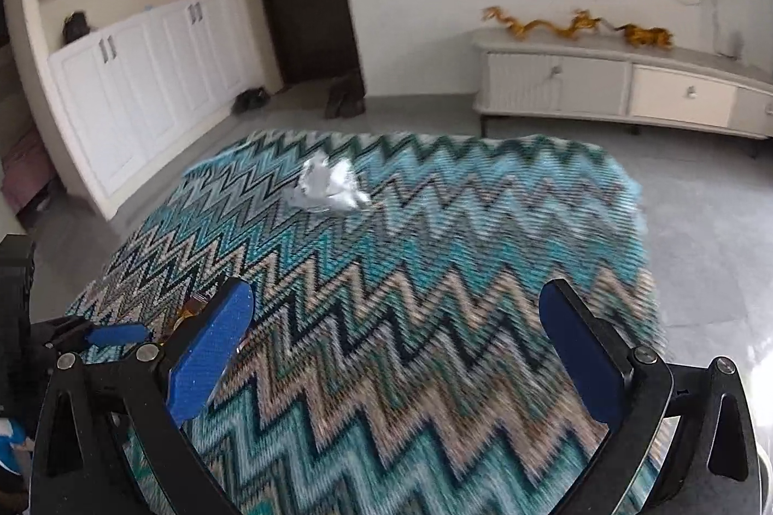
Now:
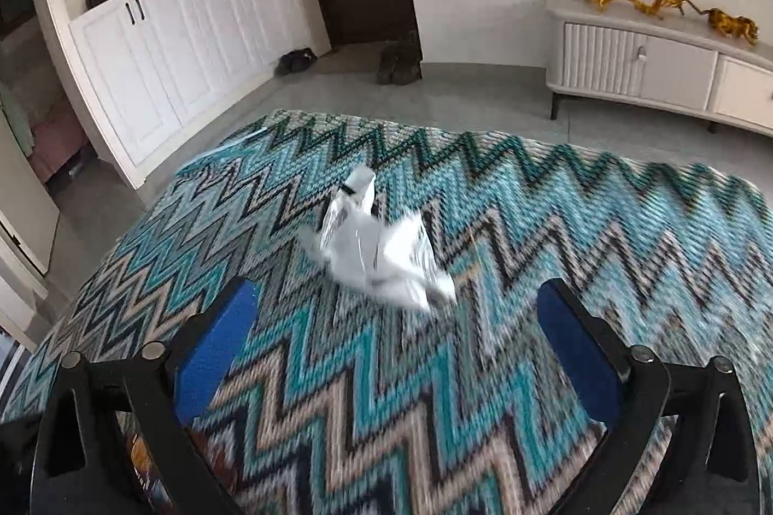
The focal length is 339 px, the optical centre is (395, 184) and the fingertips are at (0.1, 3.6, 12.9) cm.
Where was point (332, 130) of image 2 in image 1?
[297, 140]
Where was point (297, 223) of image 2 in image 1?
[278, 193]
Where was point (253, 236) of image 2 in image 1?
[249, 207]
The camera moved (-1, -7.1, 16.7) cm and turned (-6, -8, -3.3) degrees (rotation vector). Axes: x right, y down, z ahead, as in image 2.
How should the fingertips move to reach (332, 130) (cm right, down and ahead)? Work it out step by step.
In image 1: (297, 140)
Lens distortion: small
Corrected for the turn = (297, 140) rotated by (6, 8, 3.3) degrees = (349, 101)
Shift in y = 101 − 130 = -29 px
Pixels from centre = 101 − 184 = -83 px
Depth = (focal length × move down − pixels from centre × move ahead) ÷ shift = (339 × (-7.1) − (-83) × 16.7) ÷ (-29) = (-2406.9 − (-1386.1)) ÷ (-29) = -1020.8 ÷ (-29) = 35.2 cm
Right of the camera ≈ -6.7 cm
Down from the camera ≈ -5.8 cm
From the fingertips = (right, down, depth) − fingertips = (-6.7, -5.8, 35.2) − (0.1, 3.6, 12.9) = (-6.8, -9.4, 22.3) cm
Between the fingers? no
